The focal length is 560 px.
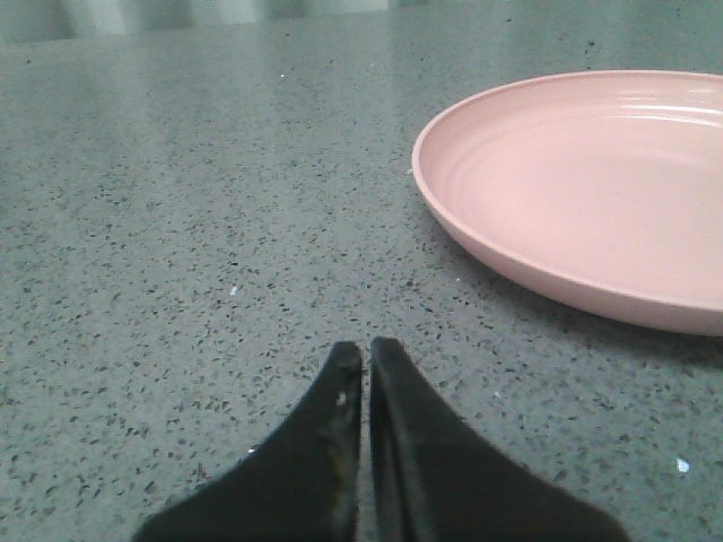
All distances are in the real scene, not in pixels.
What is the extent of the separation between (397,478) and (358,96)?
13.72 inches

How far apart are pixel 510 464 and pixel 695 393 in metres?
0.123

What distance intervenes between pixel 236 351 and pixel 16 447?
68mm

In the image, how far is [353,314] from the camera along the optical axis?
0.201 m

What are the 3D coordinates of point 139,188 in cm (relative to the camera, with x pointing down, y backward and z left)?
(-3.2, -29.8, 11.8)

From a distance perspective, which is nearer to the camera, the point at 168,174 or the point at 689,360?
the point at 689,360

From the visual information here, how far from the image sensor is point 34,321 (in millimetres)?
211

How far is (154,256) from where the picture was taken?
0.241m

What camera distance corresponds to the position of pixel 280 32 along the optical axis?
570 mm

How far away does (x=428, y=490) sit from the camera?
0.061 metres

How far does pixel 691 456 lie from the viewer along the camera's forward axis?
146 mm

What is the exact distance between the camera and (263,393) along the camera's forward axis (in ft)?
0.569

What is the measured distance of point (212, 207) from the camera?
10.80 inches

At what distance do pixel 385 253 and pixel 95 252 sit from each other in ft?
0.422

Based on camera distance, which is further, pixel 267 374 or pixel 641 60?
pixel 641 60

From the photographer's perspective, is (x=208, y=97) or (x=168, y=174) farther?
(x=208, y=97)

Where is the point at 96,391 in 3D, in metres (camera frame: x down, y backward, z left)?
(0.046, -0.179, 0.085)

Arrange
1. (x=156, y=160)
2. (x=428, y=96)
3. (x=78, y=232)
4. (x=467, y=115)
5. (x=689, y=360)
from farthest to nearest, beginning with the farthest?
(x=428, y=96), (x=156, y=160), (x=467, y=115), (x=78, y=232), (x=689, y=360)

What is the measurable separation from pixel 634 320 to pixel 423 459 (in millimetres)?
122

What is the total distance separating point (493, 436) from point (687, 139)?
214 millimetres

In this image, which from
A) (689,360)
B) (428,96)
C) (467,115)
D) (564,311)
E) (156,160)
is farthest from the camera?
(428,96)

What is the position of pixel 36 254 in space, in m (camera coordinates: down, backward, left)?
(0.003, -0.249, 0.144)

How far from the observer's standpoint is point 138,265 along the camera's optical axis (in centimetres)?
23.6
